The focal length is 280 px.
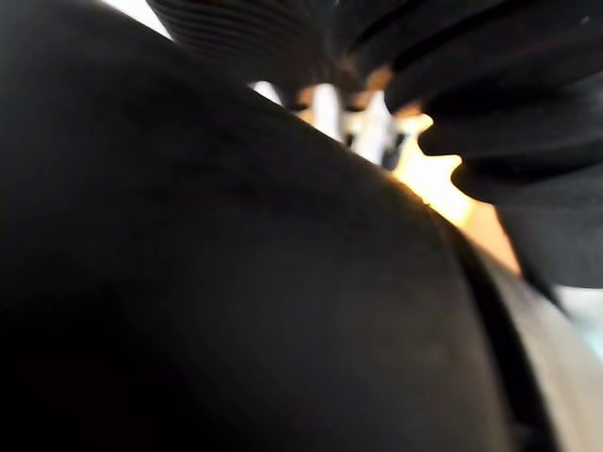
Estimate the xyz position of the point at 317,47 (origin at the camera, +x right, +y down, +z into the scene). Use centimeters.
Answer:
(0.2, -4.9, 7.6)

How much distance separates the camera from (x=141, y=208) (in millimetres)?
63

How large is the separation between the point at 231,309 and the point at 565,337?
128 millimetres

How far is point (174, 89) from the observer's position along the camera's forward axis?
66 mm

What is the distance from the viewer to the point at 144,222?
0.062 metres

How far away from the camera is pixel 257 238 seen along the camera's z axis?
0.075 m

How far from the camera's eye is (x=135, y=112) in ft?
0.235

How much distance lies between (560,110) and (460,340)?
5.5 cm

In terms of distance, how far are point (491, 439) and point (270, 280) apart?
0.060m

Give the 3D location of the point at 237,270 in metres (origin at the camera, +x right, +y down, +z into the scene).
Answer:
(-0.016, 0.009, 0.067)

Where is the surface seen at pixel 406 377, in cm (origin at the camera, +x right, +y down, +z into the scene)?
(2.0, 2.9, 5.7)

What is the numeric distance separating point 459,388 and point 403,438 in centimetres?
1.7

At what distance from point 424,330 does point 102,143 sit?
0.084m

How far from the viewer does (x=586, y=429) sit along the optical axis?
8.1 centimetres

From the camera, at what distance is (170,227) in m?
0.064

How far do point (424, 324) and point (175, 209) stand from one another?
6.6cm

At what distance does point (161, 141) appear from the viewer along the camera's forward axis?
0.074m

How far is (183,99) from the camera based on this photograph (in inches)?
2.58
